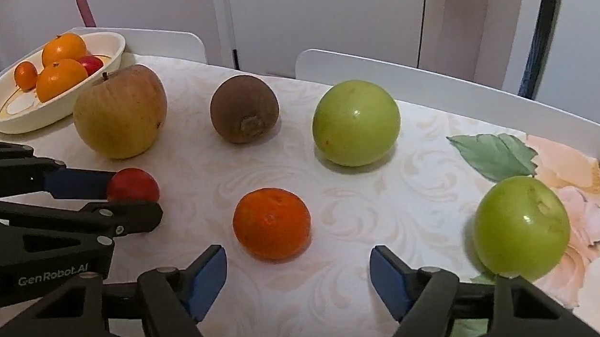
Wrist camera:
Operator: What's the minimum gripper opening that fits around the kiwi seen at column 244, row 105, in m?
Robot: Looks like 0.048 meters.
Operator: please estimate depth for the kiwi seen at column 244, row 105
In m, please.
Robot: 0.238 meters or so.
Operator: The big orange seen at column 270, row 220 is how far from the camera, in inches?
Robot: It's 6.6 inches away.
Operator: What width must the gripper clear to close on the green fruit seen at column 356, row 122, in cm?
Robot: About 5.4 centimeters.
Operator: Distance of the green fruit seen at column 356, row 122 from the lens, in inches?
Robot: Around 8.0 inches.
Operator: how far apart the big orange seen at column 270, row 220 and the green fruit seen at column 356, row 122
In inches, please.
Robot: They're about 3.1 inches apart.
